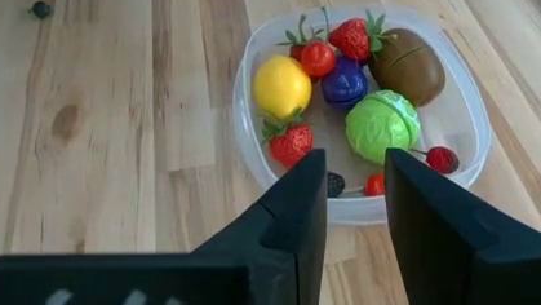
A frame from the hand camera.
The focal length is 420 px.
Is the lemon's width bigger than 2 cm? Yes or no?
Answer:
Yes.
